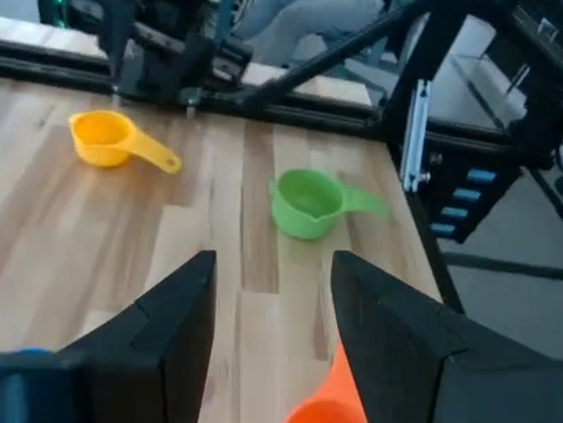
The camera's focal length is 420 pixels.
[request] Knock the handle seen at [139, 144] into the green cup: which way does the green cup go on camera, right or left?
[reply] right
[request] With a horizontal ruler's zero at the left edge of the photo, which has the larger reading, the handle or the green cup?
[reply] the green cup
